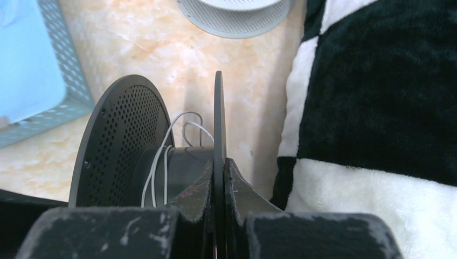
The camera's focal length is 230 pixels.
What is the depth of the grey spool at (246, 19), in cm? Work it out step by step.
Real size ≈ 14.8 cm
Endpoints: (188, 19), (283, 19)
Apparent size = 283 − 188 = 95 px
Depth = focal length × real size / apparent size = 230 × 14.8 / 95 = 35.8 cm
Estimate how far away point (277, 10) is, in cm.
36.5
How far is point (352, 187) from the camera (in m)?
0.171
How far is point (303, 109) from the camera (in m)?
0.255
